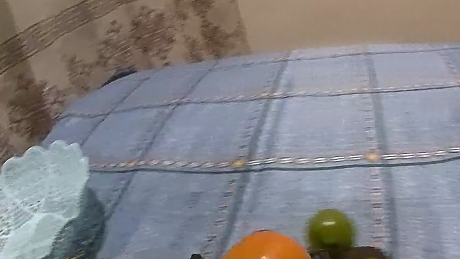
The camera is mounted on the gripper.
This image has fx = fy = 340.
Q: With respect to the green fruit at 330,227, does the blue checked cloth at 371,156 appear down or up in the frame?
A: Up
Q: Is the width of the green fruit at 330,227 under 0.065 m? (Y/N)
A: Y
